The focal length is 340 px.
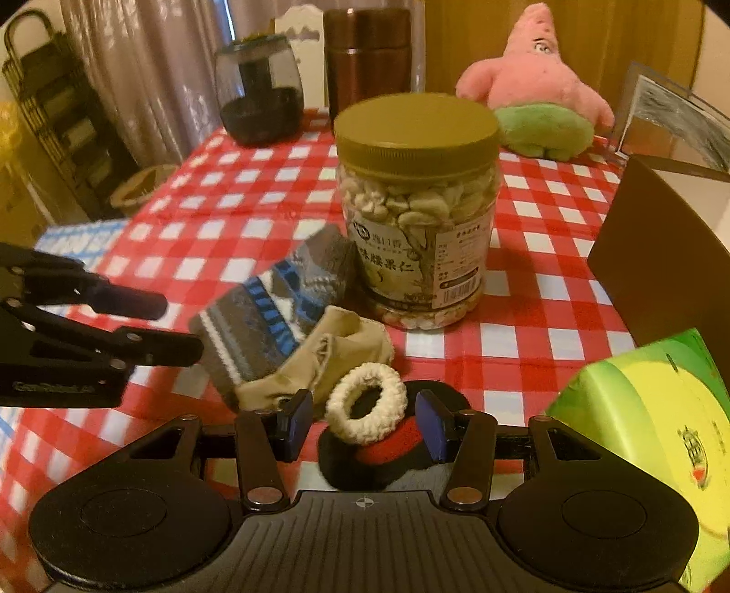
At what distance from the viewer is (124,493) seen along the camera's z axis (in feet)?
0.156

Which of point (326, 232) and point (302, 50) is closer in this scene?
point (326, 232)

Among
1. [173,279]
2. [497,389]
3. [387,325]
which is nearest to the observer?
[497,389]

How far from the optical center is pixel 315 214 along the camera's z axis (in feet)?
1.064

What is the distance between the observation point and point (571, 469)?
0.196 feet

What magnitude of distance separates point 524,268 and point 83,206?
2.084 meters

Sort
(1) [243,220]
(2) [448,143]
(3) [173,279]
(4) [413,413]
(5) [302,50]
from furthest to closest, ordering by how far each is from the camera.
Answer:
(5) [302,50] > (1) [243,220] > (3) [173,279] > (4) [413,413] > (2) [448,143]

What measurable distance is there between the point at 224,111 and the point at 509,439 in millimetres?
519

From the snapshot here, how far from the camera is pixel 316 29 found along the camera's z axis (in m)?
0.629

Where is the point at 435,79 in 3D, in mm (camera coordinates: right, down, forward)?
(114, -377, 440)

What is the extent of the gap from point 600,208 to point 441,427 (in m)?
0.369

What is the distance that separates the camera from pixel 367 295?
0.234 metres

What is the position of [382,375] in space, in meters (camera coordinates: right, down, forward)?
(0.010, 0.033, 0.189)

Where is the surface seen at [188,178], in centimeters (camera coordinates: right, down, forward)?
(-24.1, -19.0, 39.8)

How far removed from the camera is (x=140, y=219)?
1.155 ft

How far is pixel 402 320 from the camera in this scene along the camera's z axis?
23.4cm

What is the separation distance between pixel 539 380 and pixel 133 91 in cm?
206.9

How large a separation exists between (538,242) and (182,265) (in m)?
0.338

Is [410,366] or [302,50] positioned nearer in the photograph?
[410,366]

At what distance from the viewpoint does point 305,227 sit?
31.3cm

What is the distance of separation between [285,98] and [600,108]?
1.450 feet

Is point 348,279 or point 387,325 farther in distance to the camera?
point 387,325

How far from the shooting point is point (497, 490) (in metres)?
0.163
